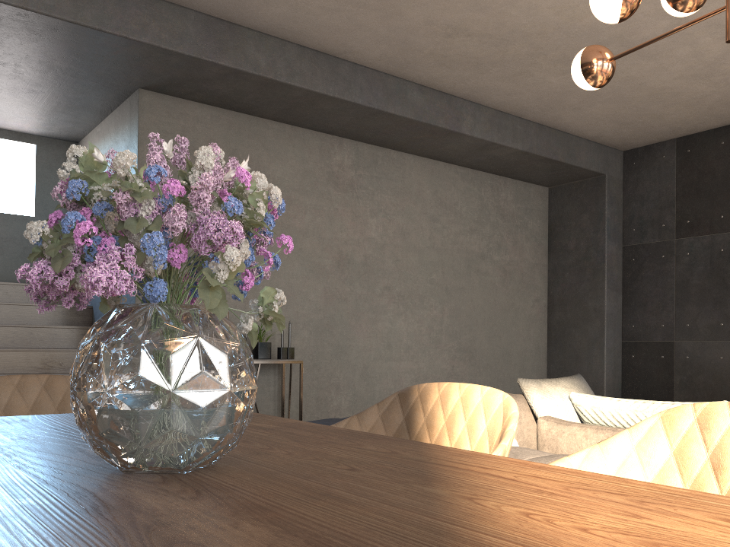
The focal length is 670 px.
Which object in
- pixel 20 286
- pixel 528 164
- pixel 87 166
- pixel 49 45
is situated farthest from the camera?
pixel 528 164

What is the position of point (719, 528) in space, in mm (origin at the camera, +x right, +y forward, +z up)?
(292, 534, -209)

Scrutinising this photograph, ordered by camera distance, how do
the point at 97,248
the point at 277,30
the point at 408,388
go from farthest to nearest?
the point at 277,30, the point at 408,388, the point at 97,248

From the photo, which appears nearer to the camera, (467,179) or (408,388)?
(408,388)

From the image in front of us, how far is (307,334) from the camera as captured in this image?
563 cm

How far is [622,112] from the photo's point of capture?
6.19 m

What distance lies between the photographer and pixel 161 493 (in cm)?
64

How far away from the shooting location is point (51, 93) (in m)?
5.11

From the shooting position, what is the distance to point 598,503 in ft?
2.04

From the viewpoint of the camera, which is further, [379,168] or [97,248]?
[379,168]

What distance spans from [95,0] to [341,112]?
1925mm

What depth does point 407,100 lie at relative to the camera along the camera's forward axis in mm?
5516

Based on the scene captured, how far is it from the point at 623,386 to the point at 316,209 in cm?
381

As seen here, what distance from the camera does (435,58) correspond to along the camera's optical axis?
513 centimetres

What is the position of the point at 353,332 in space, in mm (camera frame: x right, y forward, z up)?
(-101, 5921, -519)

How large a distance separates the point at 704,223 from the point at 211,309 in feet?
22.2

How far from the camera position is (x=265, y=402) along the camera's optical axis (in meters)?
5.34

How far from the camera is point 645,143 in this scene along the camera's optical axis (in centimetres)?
706

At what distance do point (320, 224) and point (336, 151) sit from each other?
0.67m

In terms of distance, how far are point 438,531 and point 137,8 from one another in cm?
438

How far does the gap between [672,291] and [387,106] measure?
3.51 metres

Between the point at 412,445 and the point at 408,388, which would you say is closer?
the point at 412,445

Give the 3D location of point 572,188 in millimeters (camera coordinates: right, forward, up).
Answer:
(2262, 7454, 924)
